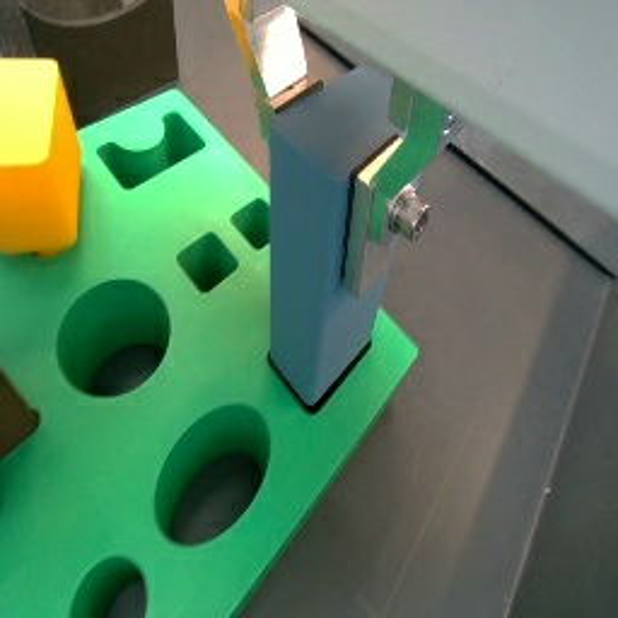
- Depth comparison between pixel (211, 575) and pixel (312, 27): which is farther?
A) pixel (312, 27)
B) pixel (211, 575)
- A)
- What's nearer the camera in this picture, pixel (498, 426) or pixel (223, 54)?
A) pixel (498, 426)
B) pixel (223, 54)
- A)
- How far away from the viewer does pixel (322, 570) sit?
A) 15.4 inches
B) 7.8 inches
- B)
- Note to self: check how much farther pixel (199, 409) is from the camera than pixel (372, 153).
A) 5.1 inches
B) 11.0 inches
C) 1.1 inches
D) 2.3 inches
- D)
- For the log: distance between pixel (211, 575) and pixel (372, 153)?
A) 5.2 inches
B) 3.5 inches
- A)
